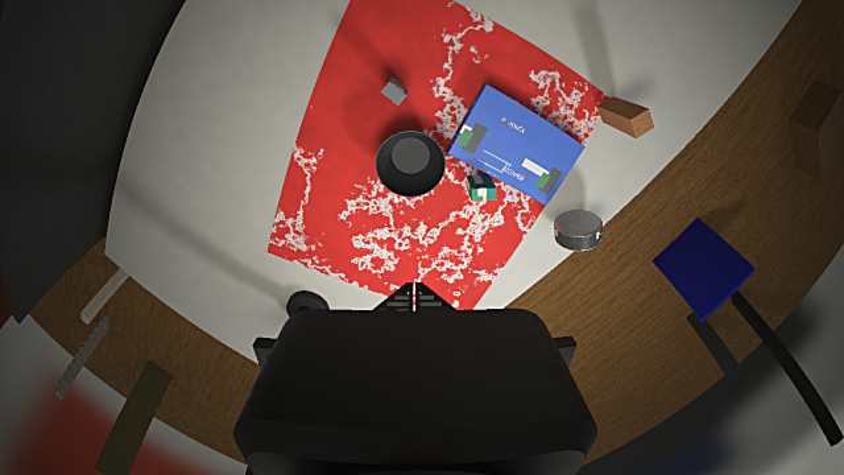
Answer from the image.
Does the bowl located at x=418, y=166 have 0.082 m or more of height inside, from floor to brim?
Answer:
no
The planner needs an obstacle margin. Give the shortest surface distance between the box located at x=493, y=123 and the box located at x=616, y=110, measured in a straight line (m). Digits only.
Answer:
0.056
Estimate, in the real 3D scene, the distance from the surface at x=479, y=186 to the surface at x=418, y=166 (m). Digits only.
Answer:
0.099
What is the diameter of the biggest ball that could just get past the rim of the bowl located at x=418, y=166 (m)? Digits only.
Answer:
0.096
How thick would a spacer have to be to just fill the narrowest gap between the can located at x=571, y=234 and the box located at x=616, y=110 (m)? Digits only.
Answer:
0.153
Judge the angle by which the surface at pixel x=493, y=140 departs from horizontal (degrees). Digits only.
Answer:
0
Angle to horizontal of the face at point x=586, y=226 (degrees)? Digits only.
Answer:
89
